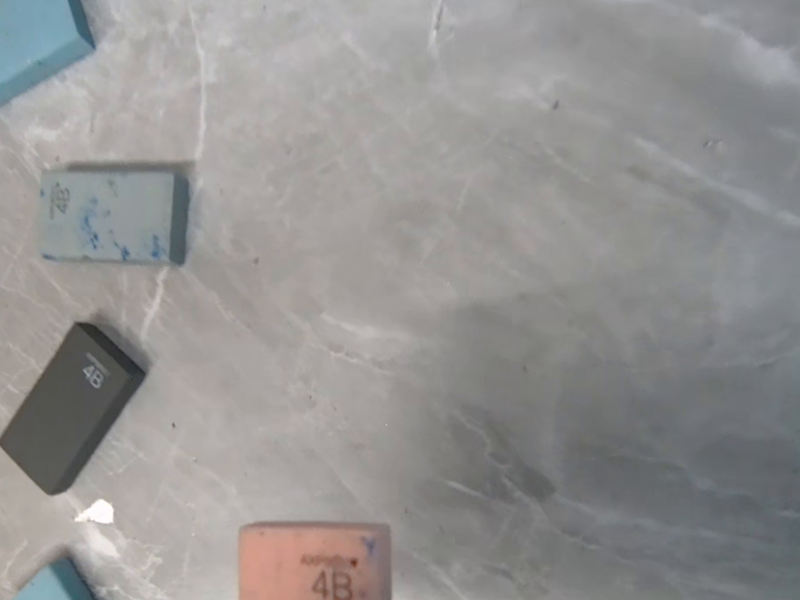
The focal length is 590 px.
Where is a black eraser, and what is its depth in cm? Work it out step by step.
Position in the image: (89, 381)
Opposite edges: (26, 473), (113, 343)
Apparent size = sqrt((113 - 26)^2 + (473 - 343)^2) = 156 px
True size ≈ 4.7 cm
Distance = focal length * true size / apparent size = 590 * 4.7 / 156 = 17.8 cm
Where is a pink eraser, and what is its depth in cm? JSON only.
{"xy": [310, 567], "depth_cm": 9.4}
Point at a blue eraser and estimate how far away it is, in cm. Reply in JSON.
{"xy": [24, 38], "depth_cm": 18.3}
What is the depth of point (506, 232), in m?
0.160
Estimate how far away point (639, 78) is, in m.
0.153
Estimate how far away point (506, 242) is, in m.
0.160
